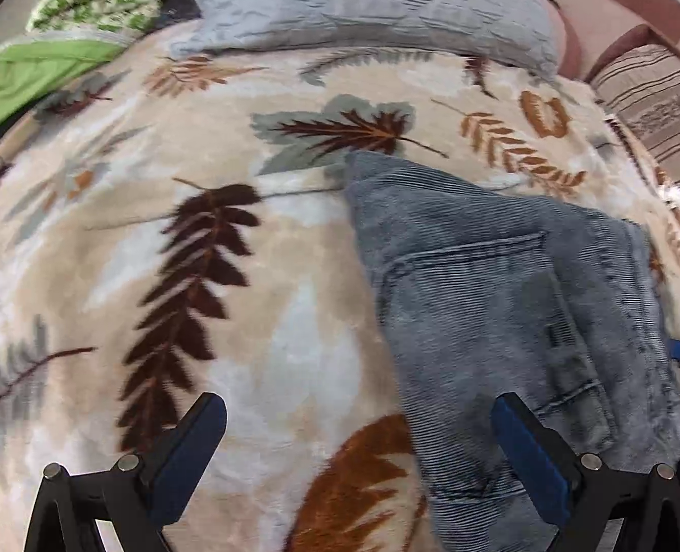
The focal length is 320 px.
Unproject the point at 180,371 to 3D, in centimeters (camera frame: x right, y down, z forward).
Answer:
(-7.7, 4.3, 13.0)

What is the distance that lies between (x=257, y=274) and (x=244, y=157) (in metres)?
0.102

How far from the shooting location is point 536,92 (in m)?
0.394

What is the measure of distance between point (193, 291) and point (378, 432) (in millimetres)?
116

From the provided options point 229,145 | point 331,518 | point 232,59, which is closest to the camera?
point 331,518

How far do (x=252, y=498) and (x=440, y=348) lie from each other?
105 mm

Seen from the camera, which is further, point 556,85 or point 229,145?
point 556,85

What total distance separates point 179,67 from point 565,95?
0.681m

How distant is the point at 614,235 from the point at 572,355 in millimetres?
95

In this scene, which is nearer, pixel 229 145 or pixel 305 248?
pixel 305 248

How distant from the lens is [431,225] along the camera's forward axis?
0.137 metres

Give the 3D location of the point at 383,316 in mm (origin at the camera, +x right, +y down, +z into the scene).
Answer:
(19, 18, 136)

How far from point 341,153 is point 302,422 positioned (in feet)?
0.605

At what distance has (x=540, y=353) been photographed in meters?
0.121

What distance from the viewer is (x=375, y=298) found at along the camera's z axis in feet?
0.464

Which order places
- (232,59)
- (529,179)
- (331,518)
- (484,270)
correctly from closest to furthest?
(331,518) < (484,270) < (529,179) < (232,59)

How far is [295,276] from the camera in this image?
0.165 m

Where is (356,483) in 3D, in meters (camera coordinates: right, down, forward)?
(0.006, 0.092, 0.116)

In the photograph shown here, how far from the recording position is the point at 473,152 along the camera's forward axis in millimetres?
254

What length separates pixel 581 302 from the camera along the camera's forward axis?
0.126m

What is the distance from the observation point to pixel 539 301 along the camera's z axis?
13.0 cm

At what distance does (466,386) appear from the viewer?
11.4 cm
